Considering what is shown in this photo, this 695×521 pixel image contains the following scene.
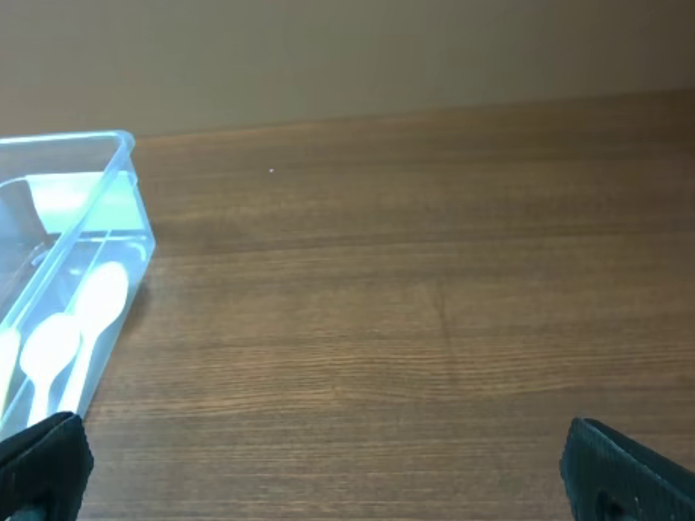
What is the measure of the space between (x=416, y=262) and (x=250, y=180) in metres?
0.20

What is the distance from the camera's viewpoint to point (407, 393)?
0.981 feet

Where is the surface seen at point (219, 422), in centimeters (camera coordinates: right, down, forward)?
(-7.6, 9.6, 28.9)

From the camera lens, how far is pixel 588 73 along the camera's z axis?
572 millimetres

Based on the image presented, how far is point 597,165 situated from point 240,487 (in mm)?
428

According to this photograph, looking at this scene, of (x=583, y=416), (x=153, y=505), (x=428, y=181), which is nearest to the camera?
(x=153, y=505)

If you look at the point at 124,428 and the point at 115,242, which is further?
the point at 115,242

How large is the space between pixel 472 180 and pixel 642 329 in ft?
0.66

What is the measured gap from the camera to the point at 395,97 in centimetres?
57.1

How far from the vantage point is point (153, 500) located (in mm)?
254

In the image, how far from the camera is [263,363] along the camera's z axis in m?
0.32

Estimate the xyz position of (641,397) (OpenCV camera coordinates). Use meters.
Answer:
(0.171, 0.080, 0.291)

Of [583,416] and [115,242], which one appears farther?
[115,242]

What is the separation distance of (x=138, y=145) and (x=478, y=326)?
1.442 feet

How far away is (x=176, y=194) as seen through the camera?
0.48 meters

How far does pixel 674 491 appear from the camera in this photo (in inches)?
2.68

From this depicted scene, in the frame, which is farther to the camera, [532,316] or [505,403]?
[532,316]

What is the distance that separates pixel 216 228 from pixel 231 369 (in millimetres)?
157

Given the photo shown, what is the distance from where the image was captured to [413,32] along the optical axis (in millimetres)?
524

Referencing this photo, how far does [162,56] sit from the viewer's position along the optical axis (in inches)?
20.33

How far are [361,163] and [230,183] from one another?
0.442 ft

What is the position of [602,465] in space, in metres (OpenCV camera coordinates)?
(0.043, 0.035, 0.084)

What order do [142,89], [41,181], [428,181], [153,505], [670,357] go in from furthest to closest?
[142,89]
[428,181]
[41,181]
[670,357]
[153,505]
